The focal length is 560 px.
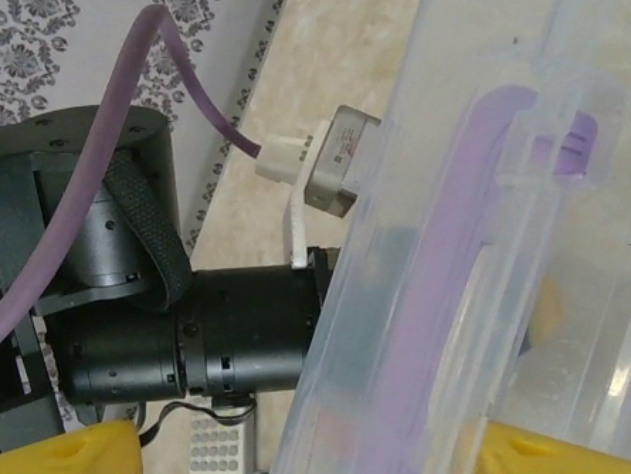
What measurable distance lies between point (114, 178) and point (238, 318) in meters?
0.076

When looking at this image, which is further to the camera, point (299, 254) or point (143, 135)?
point (299, 254)

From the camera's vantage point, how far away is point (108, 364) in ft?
0.716

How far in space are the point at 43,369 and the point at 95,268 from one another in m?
0.041

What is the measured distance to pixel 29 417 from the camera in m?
0.191

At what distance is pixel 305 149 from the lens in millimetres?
264

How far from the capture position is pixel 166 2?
574 millimetres

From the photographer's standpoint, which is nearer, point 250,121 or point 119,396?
point 119,396

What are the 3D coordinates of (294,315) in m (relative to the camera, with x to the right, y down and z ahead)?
(-0.009, 0.032, 0.227)

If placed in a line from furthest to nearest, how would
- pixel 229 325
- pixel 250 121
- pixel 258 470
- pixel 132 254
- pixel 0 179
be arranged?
pixel 250 121 > pixel 258 470 > pixel 229 325 > pixel 132 254 > pixel 0 179

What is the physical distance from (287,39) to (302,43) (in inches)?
1.22

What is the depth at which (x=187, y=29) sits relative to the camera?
59.6 centimetres

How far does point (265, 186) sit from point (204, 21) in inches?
8.64

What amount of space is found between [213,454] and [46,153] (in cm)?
35.2

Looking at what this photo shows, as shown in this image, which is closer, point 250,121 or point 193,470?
point 193,470

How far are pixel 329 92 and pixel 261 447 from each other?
0.301 meters

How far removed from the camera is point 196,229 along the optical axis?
61.3cm

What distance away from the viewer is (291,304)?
229 millimetres

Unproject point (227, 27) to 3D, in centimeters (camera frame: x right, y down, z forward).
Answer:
(-9.9, -23.5, 62.2)

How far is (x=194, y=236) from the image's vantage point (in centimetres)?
61.3

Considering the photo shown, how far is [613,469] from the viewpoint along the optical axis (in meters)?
0.073

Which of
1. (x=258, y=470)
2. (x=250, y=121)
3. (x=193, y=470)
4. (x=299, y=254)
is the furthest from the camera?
(x=250, y=121)

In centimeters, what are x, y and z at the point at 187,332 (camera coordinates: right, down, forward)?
(-5.2, 3.9, 22.3)
